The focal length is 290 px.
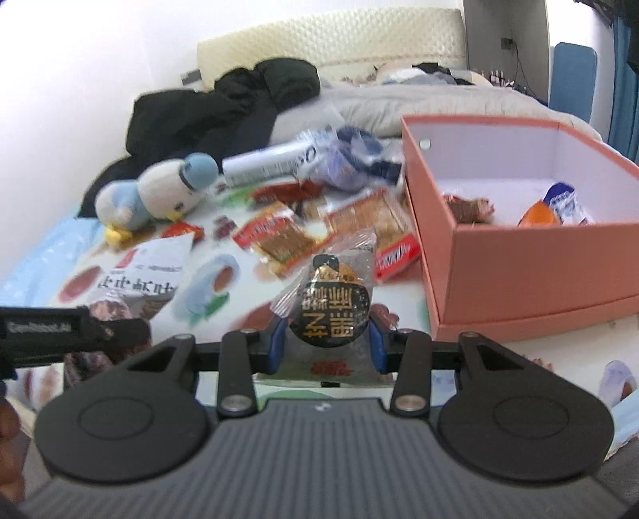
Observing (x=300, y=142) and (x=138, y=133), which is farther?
(x=138, y=133)

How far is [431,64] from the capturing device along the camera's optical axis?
4.472 feet

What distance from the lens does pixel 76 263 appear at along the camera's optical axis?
464 millimetres

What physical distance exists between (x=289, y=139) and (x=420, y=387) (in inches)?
27.42

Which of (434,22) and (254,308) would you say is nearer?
(254,308)

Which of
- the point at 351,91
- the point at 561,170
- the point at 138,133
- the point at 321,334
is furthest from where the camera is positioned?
the point at 351,91

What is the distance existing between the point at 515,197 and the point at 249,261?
42.2 cm

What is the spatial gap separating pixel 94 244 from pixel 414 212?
635mm

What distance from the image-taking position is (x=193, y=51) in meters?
1.696

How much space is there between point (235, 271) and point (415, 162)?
0.254 metres

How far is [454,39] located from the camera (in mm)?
1508

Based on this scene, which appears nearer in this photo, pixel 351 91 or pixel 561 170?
pixel 561 170

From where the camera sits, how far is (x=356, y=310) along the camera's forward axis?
12.6cm

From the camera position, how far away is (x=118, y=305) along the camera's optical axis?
6.59 inches

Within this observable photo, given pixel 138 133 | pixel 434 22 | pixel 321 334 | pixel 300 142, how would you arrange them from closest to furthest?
pixel 321 334, pixel 300 142, pixel 138 133, pixel 434 22

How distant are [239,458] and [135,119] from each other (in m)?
0.917

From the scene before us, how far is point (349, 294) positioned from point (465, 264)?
9.2 cm

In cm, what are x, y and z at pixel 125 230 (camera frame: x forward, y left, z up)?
(47.7, 37.9, 3.0)

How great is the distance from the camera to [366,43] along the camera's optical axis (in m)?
1.588

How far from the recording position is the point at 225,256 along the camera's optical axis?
399 millimetres

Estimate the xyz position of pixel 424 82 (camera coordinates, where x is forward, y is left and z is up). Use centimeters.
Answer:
(109.1, -44.0, 71.3)

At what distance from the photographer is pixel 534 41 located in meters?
1.194

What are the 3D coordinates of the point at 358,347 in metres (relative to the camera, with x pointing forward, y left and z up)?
(0.123, -0.015, -0.044)
